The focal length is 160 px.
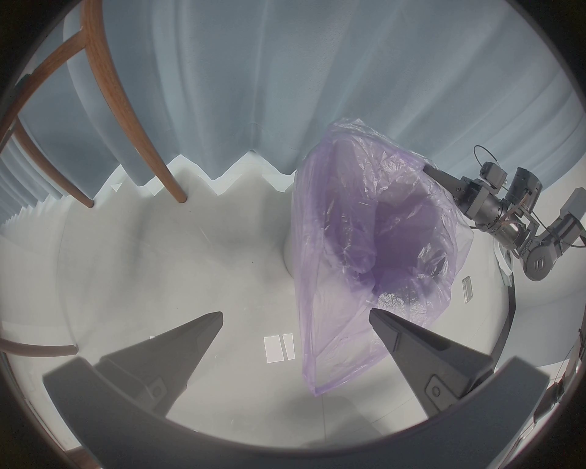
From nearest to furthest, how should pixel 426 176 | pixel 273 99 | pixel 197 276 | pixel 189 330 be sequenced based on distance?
pixel 189 330 < pixel 426 176 < pixel 273 99 < pixel 197 276

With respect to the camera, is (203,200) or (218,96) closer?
(218,96)

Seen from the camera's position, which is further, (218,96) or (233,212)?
(233,212)

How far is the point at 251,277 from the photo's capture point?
0.326 m

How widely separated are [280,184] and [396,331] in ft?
1.343

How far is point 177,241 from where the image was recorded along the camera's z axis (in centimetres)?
30.9

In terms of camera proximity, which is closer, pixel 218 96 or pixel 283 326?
pixel 218 96

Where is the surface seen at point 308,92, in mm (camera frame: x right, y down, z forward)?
(24, -224, 196)

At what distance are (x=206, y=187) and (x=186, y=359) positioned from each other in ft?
1.308

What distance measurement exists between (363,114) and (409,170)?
20.1 cm

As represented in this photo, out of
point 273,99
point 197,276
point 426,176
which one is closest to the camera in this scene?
point 426,176

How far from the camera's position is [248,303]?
307 mm

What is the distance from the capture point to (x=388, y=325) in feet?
0.223

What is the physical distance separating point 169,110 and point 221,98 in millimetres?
135

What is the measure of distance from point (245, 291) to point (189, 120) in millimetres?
344

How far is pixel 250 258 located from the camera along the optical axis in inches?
13.35

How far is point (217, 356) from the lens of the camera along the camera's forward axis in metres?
0.250

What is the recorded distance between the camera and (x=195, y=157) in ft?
0.992

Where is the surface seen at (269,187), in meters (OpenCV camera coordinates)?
(-0.063, -0.126, 0.407)

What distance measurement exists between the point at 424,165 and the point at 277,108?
0.270 meters

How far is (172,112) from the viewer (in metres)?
0.217

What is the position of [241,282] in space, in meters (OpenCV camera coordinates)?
(-0.109, 0.102, 0.317)

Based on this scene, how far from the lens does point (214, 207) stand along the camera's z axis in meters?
0.355
